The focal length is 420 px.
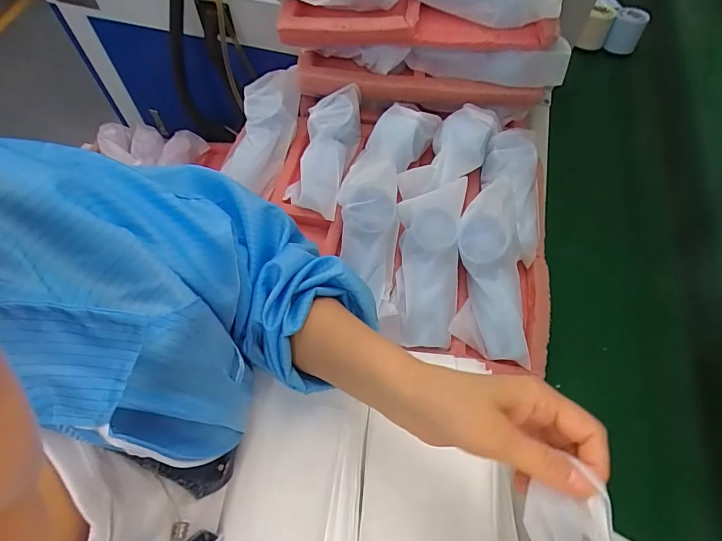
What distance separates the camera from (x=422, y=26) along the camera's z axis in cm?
53.2

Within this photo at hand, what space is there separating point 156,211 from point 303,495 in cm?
28.2

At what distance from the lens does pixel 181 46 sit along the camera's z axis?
90.9cm

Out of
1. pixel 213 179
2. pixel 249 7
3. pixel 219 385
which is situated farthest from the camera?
pixel 249 7

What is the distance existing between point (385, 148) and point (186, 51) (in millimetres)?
637

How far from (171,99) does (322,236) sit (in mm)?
755

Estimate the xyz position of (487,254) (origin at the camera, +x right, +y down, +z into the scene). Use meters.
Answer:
(0.135, -0.017, 0.452)

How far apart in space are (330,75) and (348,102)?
49 millimetres

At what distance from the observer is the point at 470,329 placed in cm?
46.7

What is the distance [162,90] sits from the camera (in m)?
1.034

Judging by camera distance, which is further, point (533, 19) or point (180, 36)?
point (180, 36)

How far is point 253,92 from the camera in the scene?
58.5 cm

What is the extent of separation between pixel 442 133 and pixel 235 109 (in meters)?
0.600

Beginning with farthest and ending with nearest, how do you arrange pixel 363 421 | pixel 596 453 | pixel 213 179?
pixel 363 421
pixel 213 179
pixel 596 453

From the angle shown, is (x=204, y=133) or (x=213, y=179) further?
(x=204, y=133)

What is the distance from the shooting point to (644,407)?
551 mm

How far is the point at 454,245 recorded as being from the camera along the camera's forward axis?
18.27 inches

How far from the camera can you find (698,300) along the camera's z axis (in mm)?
695

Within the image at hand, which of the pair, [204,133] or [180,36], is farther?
[204,133]

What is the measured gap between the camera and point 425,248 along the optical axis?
0.469 m

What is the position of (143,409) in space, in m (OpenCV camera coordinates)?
(-0.126, 0.080, 0.245)

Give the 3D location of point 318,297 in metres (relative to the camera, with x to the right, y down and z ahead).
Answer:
(-0.037, 0.024, 0.377)

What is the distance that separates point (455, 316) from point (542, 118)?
370 mm
